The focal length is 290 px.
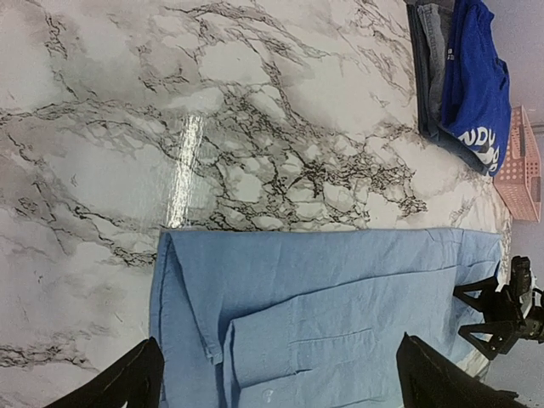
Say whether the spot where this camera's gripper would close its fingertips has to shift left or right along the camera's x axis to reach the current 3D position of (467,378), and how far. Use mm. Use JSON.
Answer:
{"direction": "right", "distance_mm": 51}

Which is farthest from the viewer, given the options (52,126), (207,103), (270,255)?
(270,255)

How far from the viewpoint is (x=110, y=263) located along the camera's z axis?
0.160 meters

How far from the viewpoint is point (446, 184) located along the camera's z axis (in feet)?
1.228

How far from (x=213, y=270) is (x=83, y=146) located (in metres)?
0.122

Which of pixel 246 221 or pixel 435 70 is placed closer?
pixel 246 221

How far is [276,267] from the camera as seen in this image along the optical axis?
223mm

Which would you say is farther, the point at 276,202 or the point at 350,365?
the point at 350,365

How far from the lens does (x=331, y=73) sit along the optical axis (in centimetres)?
25.2

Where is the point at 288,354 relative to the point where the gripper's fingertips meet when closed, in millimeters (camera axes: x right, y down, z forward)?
(9, 72, 134)

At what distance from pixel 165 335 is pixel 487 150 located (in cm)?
44.5

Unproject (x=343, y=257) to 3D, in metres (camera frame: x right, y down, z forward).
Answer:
(0.062, 0.044, 0.260)

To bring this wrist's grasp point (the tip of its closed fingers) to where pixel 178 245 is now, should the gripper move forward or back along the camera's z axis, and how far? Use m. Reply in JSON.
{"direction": "forward", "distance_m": 0.090}

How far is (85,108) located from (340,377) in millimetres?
324

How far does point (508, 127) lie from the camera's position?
0.388 meters

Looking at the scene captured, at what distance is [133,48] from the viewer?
0.161m

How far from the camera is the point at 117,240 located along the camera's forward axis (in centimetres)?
16.2

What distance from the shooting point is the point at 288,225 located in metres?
0.229

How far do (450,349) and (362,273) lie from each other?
309mm

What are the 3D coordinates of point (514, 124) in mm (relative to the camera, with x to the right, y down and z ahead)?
(536, -192, 475)

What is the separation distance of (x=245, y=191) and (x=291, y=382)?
0.576ft

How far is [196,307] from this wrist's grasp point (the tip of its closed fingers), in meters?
0.113

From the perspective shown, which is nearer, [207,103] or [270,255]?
[207,103]

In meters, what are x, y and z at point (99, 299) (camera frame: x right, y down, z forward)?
(-0.115, 0.058, 0.155)

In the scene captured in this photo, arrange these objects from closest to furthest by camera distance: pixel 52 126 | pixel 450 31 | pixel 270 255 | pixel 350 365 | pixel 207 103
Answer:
pixel 52 126 < pixel 207 103 < pixel 270 255 < pixel 350 365 < pixel 450 31

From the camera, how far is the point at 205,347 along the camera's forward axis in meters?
0.191

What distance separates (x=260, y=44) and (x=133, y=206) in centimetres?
16.3
